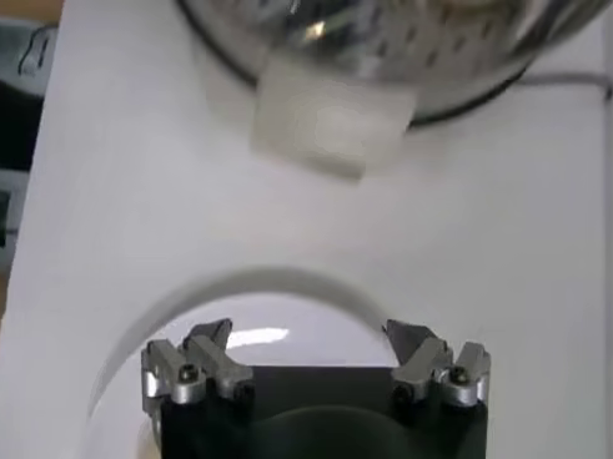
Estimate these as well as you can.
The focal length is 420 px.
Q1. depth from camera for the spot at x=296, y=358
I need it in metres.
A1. 0.386 m

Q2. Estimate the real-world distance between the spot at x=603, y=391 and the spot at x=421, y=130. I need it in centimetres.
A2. 33.2 cm

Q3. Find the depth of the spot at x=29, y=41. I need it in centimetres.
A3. 95.9 cm

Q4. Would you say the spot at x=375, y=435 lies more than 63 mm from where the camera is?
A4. yes

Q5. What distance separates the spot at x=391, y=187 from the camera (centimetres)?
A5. 42.9 cm

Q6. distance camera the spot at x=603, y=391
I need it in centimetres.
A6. 43.9 cm

